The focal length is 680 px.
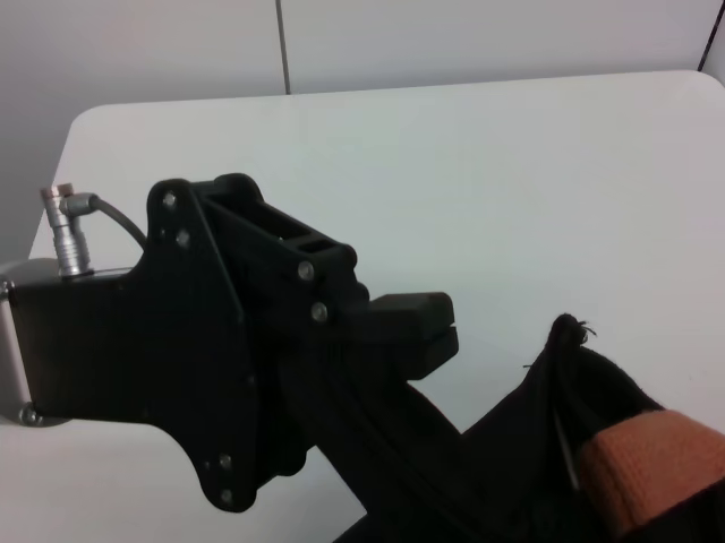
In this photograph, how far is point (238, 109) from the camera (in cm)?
61.9

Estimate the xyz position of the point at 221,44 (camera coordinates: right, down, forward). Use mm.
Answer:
(-132, -204, 616)

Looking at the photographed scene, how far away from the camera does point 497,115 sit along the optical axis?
612 millimetres

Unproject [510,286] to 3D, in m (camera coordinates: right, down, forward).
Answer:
(0.097, 0.009, 0.474)

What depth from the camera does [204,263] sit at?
6.52 inches

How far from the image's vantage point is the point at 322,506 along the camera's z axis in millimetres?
368

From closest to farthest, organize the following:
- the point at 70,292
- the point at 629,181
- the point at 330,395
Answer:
the point at 330,395, the point at 70,292, the point at 629,181

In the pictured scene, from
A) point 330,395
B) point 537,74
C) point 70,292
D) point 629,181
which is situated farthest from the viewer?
point 537,74

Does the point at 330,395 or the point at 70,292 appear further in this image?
the point at 70,292

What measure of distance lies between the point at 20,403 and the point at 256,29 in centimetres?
47.5

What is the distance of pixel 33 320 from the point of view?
20.3 cm

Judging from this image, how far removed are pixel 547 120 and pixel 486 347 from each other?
261 millimetres

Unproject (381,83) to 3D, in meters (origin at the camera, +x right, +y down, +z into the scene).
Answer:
(0.011, -0.182, 0.656)

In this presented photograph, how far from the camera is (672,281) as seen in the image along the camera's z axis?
477 millimetres

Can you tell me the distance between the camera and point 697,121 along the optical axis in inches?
23.81

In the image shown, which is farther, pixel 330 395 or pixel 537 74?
pixel 537 74

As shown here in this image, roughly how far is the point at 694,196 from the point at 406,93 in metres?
0.26

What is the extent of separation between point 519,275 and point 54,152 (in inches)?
18.82

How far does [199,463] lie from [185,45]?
51.9 cm

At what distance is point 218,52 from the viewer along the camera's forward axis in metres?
0.62

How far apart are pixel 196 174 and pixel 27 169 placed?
0.811 feet

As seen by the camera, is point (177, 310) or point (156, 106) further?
point (156, 106)

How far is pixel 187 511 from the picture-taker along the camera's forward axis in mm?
366
